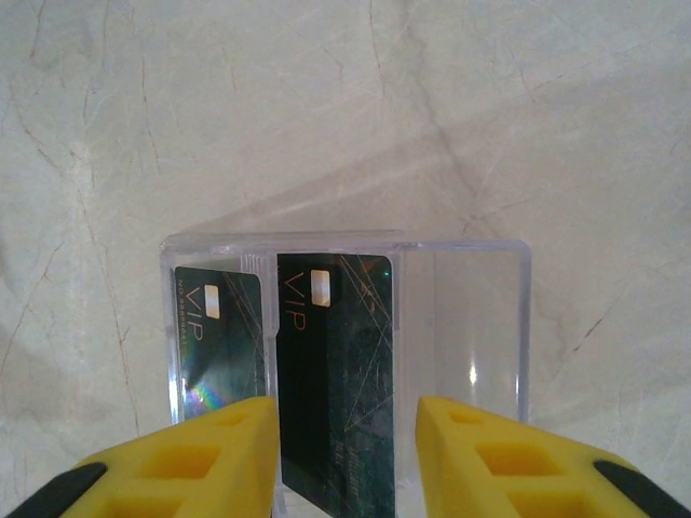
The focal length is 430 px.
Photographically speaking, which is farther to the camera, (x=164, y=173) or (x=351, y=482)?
(x=164, y=173)

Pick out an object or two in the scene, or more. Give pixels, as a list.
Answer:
- clear box (464, 324)
- plain card (335, 389)
- shiny card (216, 345)

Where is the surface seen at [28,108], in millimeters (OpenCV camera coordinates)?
(-120, -59, 162)

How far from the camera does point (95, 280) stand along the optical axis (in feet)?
0.550

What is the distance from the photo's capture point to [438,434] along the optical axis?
7.4 cm

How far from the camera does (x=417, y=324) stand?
0.561 feet

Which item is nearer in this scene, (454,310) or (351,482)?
(351,482)

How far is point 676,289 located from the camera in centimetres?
17.2

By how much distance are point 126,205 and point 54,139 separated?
0.122 feet

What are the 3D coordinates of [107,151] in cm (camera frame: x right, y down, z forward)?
(-9.0, -4.2, 16.3)

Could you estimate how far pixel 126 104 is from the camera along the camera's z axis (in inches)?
6.38

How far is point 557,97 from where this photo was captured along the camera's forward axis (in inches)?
6.48

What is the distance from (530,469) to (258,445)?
1.84 inches

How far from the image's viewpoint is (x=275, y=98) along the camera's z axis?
0.534ft

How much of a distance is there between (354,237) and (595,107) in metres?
0.108

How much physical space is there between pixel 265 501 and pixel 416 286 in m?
0.106

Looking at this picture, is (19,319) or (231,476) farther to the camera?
(19,319)

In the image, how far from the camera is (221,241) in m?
0.166
